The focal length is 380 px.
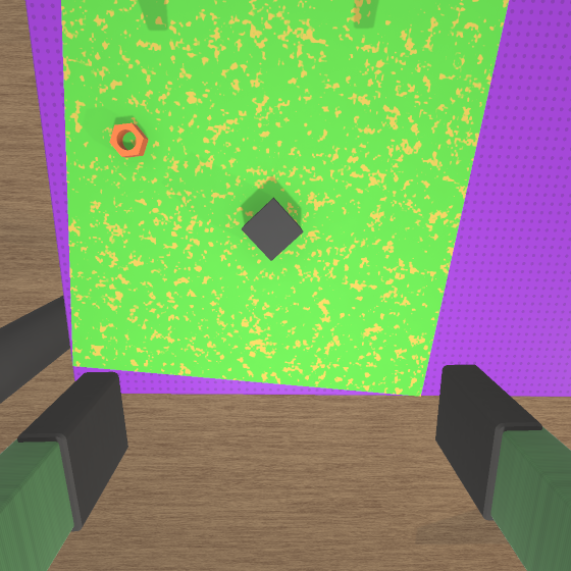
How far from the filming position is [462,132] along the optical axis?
346 millimetres

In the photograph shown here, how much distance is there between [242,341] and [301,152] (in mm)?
193

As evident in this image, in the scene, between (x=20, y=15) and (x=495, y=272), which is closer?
(x=495, y=272)

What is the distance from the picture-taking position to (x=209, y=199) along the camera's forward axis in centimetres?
35.6

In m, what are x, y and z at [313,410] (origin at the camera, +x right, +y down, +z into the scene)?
(0.100, 0.446, 1.366)

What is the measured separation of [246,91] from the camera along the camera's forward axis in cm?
33.3

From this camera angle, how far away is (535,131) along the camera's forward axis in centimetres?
34.8

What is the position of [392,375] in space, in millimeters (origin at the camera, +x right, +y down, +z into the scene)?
(113, 96, 407)

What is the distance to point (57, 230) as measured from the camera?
360 mm

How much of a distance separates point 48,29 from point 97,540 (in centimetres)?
176.5

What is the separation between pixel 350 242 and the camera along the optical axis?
1.212 ft

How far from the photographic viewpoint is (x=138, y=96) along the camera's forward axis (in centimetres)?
33.2

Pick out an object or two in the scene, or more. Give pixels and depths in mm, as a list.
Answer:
- nut (119, 136): 332 mm
- cube (272, 229): 327 mm

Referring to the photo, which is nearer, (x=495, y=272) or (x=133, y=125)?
(x=133, y=125)

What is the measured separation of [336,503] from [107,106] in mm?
1551

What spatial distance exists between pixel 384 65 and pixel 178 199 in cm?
21.7

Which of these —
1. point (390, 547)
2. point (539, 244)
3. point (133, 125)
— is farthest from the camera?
point (390, 547)

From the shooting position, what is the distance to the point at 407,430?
4.583 feet
